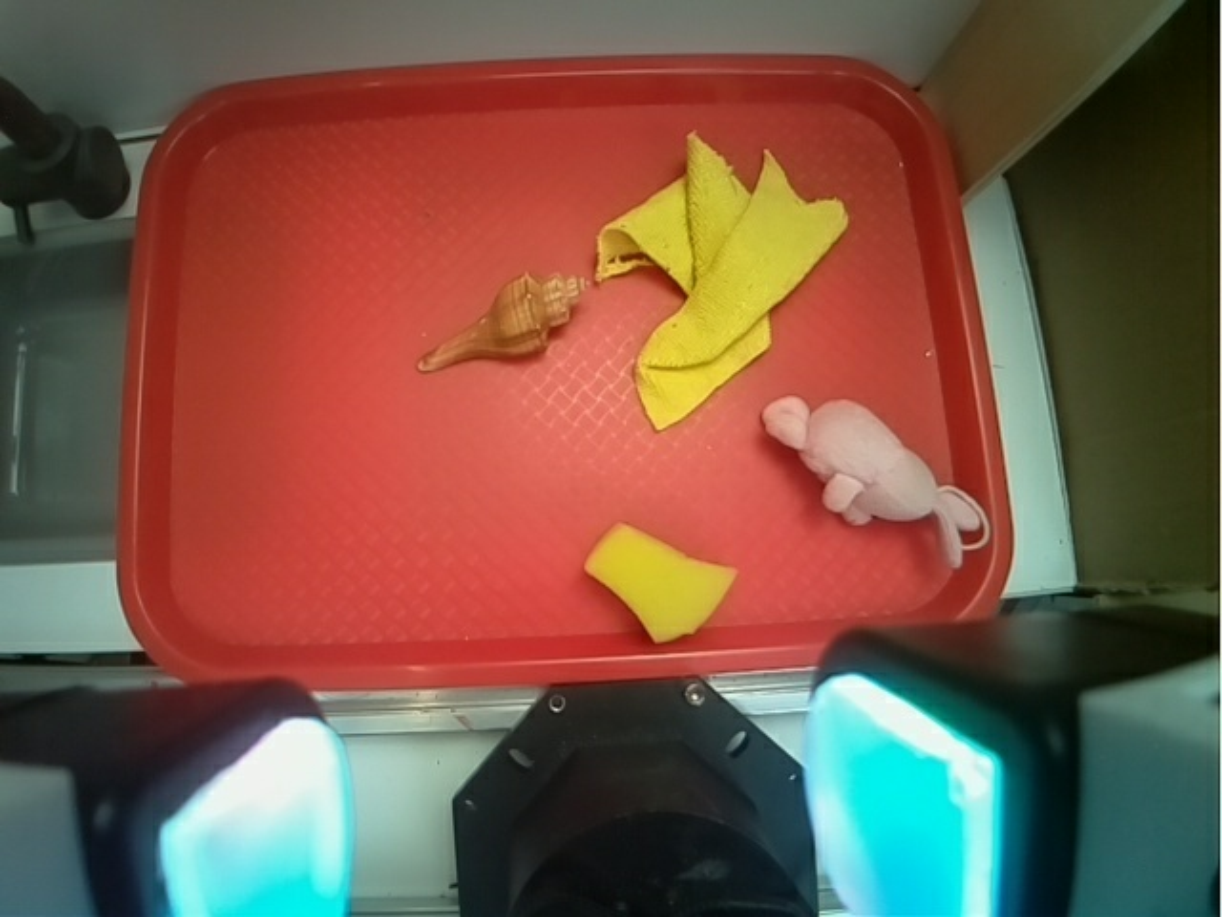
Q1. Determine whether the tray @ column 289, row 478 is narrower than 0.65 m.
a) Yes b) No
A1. a)

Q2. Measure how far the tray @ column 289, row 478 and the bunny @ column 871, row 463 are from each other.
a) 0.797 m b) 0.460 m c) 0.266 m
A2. c)

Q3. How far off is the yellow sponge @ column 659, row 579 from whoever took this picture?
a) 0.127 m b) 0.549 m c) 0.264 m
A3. c)

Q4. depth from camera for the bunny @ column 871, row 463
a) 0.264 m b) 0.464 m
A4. a)

